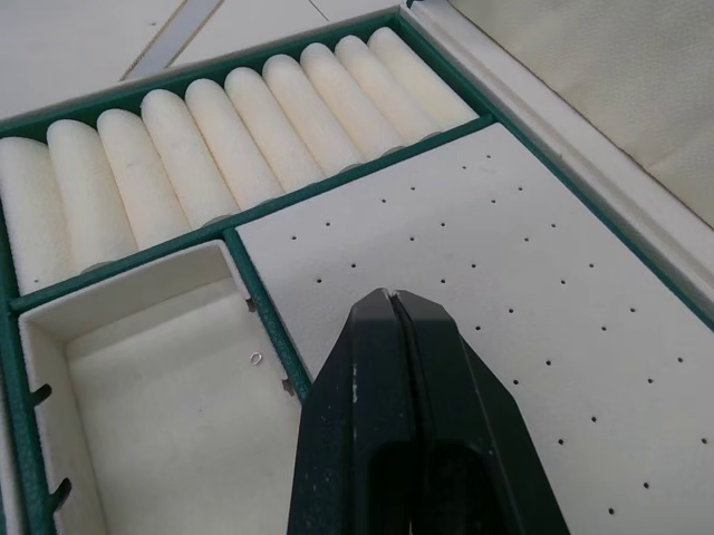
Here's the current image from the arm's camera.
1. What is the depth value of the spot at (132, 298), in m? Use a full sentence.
Along the camera's viewing axis, the spot at (132, 298) is 0.112 m out.
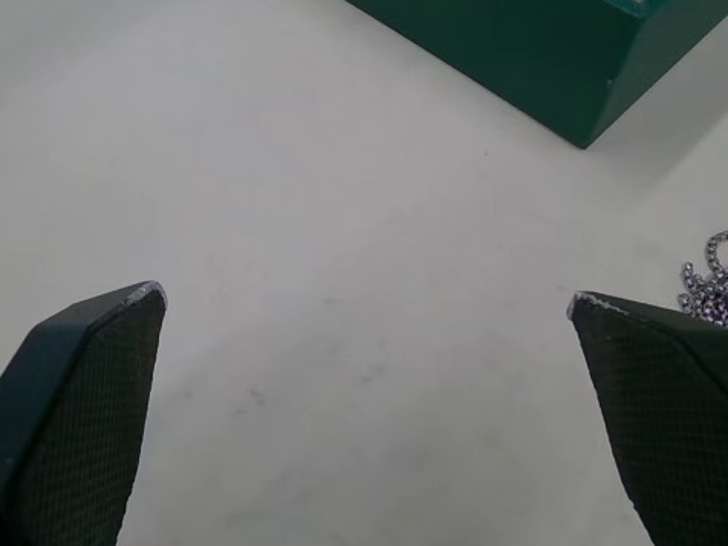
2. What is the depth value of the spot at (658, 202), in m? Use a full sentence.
Along the camera's viewing axis, the spot at (658, 202) is 0.196 m out.
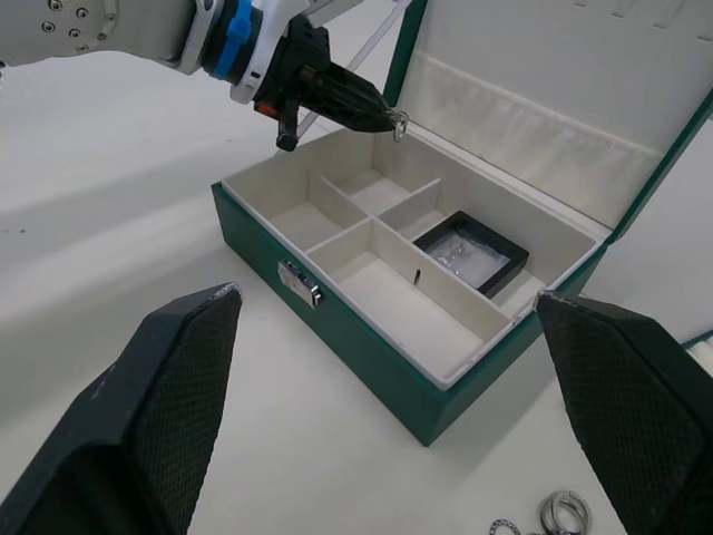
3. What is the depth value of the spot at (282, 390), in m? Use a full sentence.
Along the camera's viewing axis, the spot at (282, 390) is 0.266 m out.
